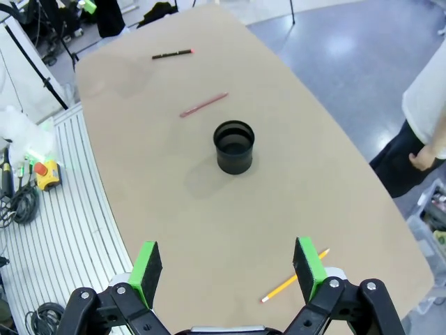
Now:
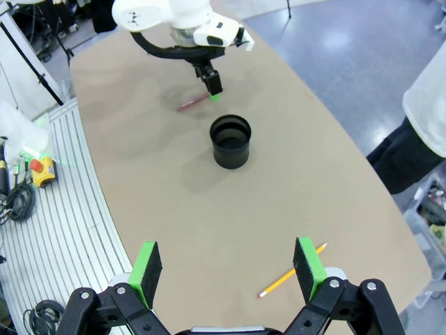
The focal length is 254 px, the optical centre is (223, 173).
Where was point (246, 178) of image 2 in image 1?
[249, 183]
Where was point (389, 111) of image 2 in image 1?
[391, 116]
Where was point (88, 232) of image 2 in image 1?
[91, 236]
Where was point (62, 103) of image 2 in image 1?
[67, 107]
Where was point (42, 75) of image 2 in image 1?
[48, 79]
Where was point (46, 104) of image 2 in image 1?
[51, 108]
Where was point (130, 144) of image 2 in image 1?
[134, 149]
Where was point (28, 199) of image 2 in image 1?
[32, 202]
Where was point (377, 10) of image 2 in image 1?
[380, 15]
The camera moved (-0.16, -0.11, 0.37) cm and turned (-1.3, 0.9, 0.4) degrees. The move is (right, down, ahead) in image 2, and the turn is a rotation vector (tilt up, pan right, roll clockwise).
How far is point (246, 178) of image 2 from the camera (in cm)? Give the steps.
In image 1: (249, 183)
Lens distortion: small
With the camera's turn undone = (249, 183) rotated by (1.3, -0.9, -0.4) degrees = (245, 177)
Parallax in x = 245 - 246 = -1 px, too small to triangulate
Depth ~ 56.3 cm
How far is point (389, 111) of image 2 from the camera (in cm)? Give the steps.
In image 1: (391, 116)
Lens distortion: too large to triangulate
Depth ~ 170.6 cm
